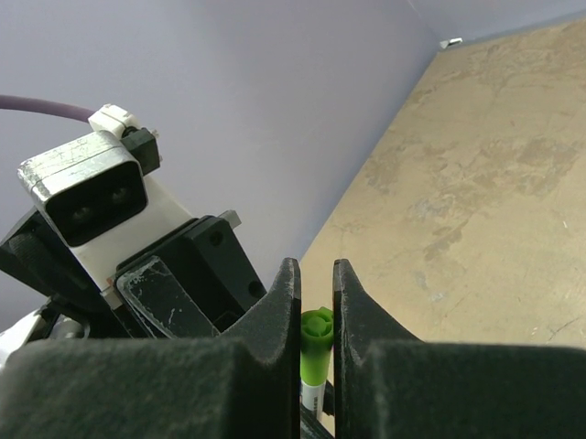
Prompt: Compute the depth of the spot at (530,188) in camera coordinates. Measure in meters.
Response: 0.447 m

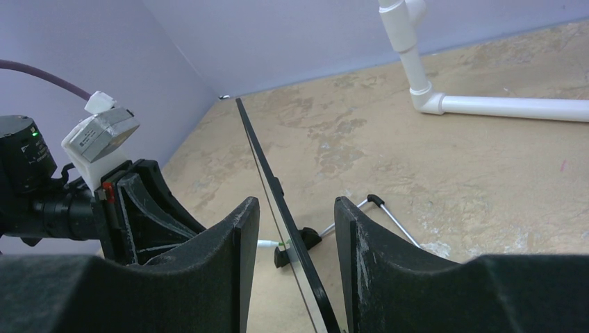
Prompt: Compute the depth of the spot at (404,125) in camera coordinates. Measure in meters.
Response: 0.501 m

